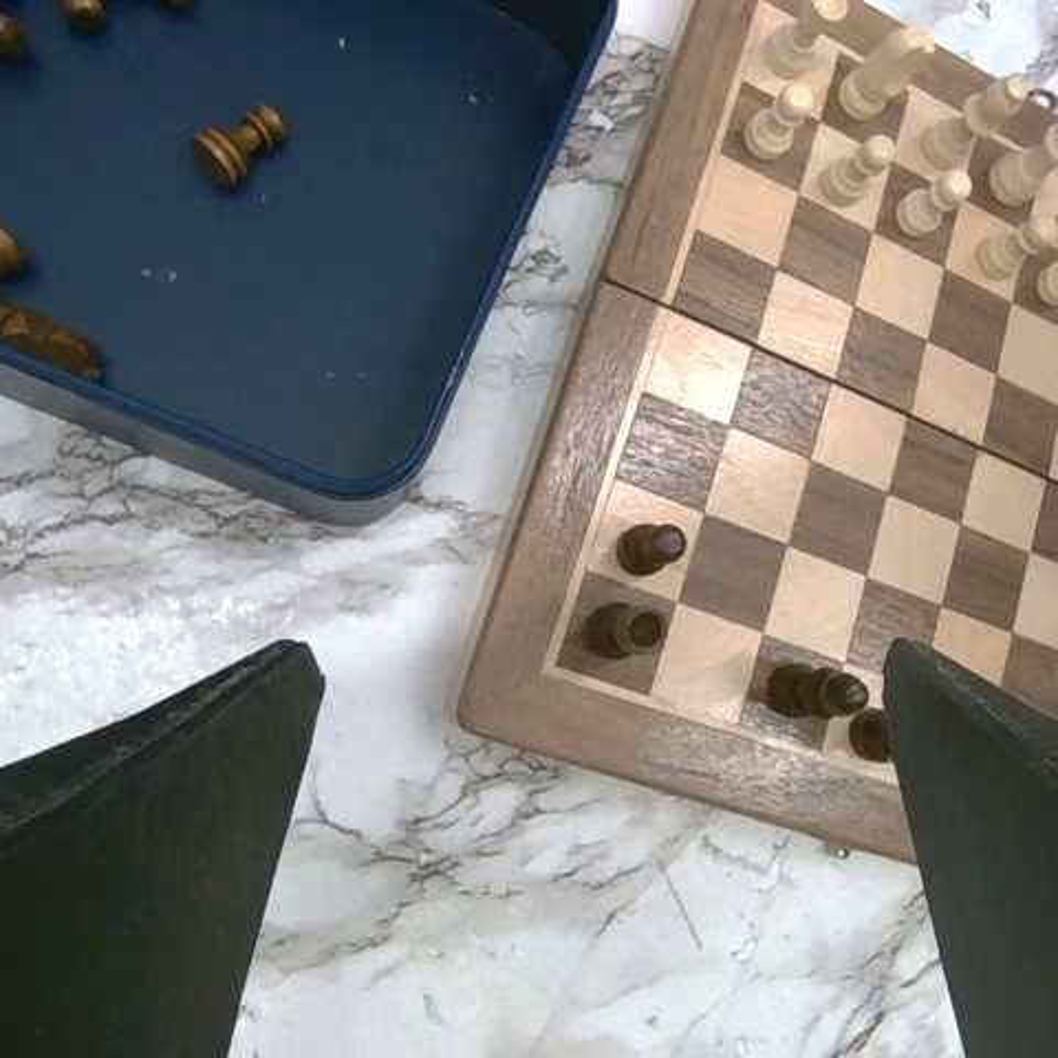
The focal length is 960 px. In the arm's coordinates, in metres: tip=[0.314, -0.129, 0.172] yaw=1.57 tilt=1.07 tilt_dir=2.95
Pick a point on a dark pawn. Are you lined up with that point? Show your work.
Dark pawn: pixel (651, 545)
Where the gripper would land if lowered straight down: (464, 681)
Offset right in the picture ≈ 0.047 m
Offset up in the picture ≈ 0.038 m
Picture right, in the arm's axes = (cos(yaw), sin(yaw)) = (cos(1.57), sin(1.57)) = (0.001, 1.000)
Picture up, in the arm's axes = (-sin(yaw), cos(yaw)) = (-1.000, 0.001)
Move = offset right · picture right + offset up · picture up = 0.047 · (0.001, 1.000) + 0.038 · (-1.000, 0.001) = (-0.038, 0.047) m
Target = tip + move = (0.314, -0.129) + (-0.038, 0.047) = (0.276, -0.082) m
Length of the move = √((-0.038)² + 0.047²) = 0.060 m
Lined up (within 0.02 m)? 0.060 ≥ 0.02, so no
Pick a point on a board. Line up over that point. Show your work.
Board: pixel (935, 463)
Where the gripper would land if lowered straight down: (464, 681)
Offset right in the picture ≈ 0.160 m
Offset up in the picture ≈ 0.075 m
Picture right, in the arm's axes = (cos(yaw), sin(yaw)) = (cos(1.57), sin(1.57)) = (0.001, 1.000)
Picture up, in the arm's axes = (-sin(yaw), cos(yaw)) = (-1.000, 0.001)
Move = offset right · picture right + offset up · picture up = 0.160 · (0.001, 1.000) + 0.075 · (-1.000, 0.001) = (-0.075, 0.160) m
Target = tip + move = (0.314, -0.129) + (-0.075, 0.160) = (0.239, 0.031) m
Length of the move = √((-0.075)² + 0.160²) = 0.177 m
Already lined up (within 0.02 m)? 0.177 ≥ 0.02, so no
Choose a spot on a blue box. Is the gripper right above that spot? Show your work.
Blue box: pixel (281, 298)
Where the gripper would land if lowered straight down: (464, 681)
Offset right in the picture ≈ -0.056 m
Offset up in the picture ≈ 0.116 m
Picture right, in the arm's axes = (cos(yaw), sin(yaw)) = (cos(1.57), sin(1.57)) = (0.001, 1.000)
Picture up, in the arm's axes = (-sin(yaw), cos(yaw)) = (-1.000, 0.001)
Move = offset right · picture right + offset up · picture up = -0.056 · (0.001, 1.000) + 0.116 · (-1.000, 0.001) = (-0.116, -0.056) m
Target = tip + move = (0.314, -0.129) + (-0.116, -0.056) = (0.198, -0.185) m
Length of the move = √((-0.116)² + (-0.056)²) = 0.129 m
Lined up (within 0.02 m)? 0.129 ≥ 0.02, so no
